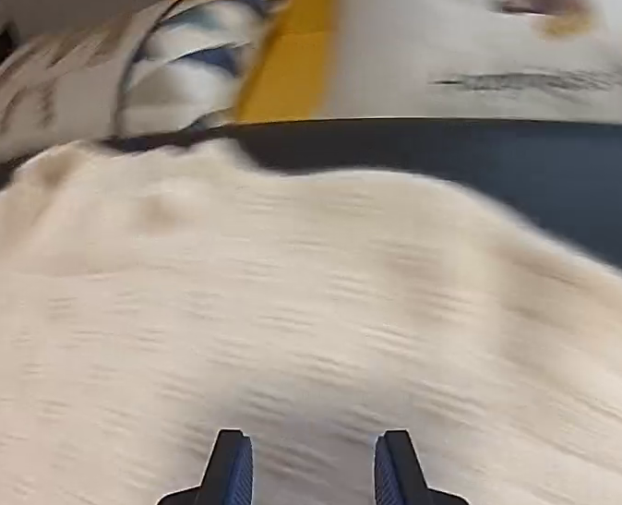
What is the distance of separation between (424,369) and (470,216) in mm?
67

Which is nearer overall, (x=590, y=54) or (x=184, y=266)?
(x=184, y=266)

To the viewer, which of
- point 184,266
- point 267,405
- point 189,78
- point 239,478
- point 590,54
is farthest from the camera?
point 189,78

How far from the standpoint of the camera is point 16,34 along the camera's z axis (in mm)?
957

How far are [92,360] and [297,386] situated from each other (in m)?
0.095

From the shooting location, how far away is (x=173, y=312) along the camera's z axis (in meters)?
0.235

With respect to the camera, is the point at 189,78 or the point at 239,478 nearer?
the point at 239,478

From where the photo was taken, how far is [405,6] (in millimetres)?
572

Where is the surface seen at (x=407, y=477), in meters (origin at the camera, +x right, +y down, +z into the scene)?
(0.018, 0.041, 0.096)

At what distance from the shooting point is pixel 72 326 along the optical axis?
24.5 cm

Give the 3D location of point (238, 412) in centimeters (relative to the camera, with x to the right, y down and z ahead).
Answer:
(-2.6, 5.7, 19.8)

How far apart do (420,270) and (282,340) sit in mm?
59

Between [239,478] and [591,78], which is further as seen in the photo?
[591,78]

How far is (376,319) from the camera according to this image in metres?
0.209

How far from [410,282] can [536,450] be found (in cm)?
8.0

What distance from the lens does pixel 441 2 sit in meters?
0.553

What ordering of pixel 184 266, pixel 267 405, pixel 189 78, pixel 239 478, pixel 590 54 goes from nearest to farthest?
1. pixel 239 478
2. pixel 267 405
3. pixel 184 266
4. pixel 590 54
5. pixel 189 78

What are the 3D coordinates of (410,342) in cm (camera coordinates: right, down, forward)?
(3.6, 3.2, 20.0)

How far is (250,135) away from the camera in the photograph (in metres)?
0.338

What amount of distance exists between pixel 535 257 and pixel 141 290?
0.552 ft

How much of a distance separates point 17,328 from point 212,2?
0.611 meters

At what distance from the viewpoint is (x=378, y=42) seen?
0.575 meters

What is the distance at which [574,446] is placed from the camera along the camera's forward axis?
16.1 cm
